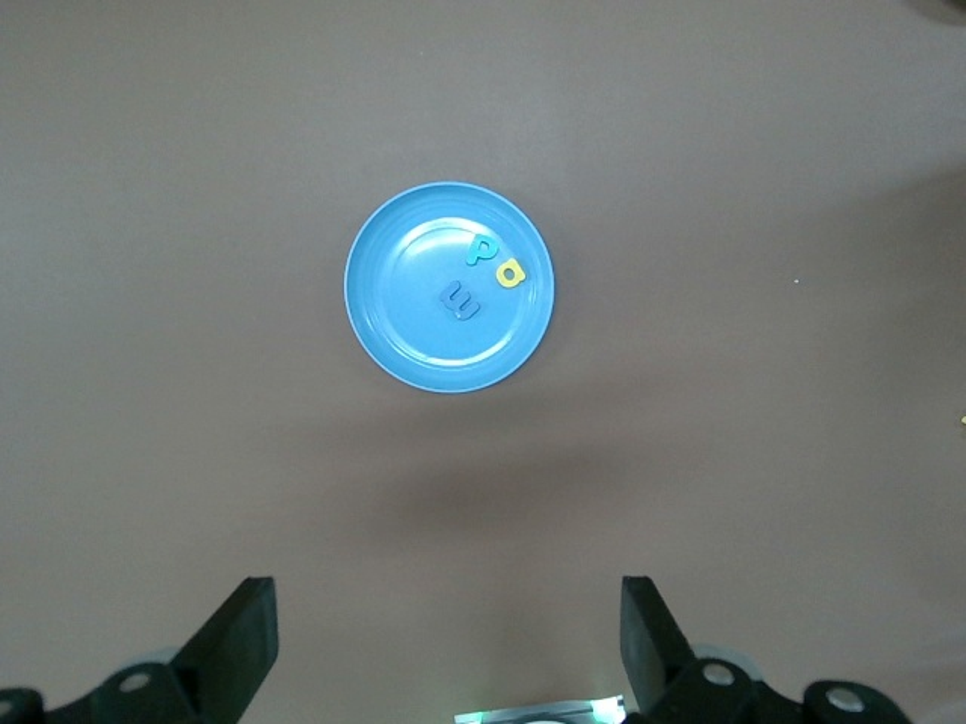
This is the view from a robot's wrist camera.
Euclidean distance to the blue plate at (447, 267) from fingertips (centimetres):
43
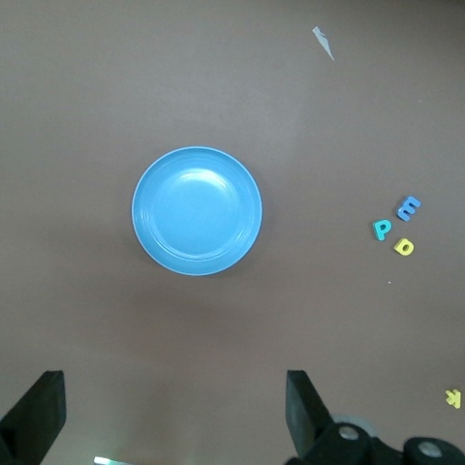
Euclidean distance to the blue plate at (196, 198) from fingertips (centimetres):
44
